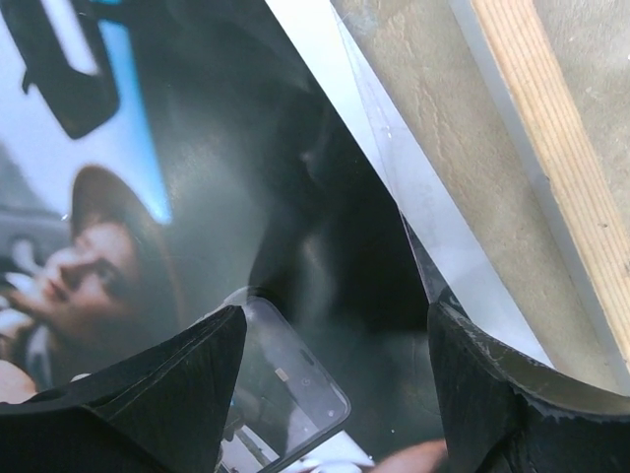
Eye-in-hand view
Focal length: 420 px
less depth (point [246, 345] vs point [449, 138]): Point [449, 138]
depth to point [474, 355]: 9.1 cm
closer: point [181, 322] or point [398, 112]: Point [398, 112]
depth to point [555, 198]: 13.5 cm
point [488, 180] camera range: 13.9 cm
d(point [555, 198], point [474, 355]): 7.4 cm
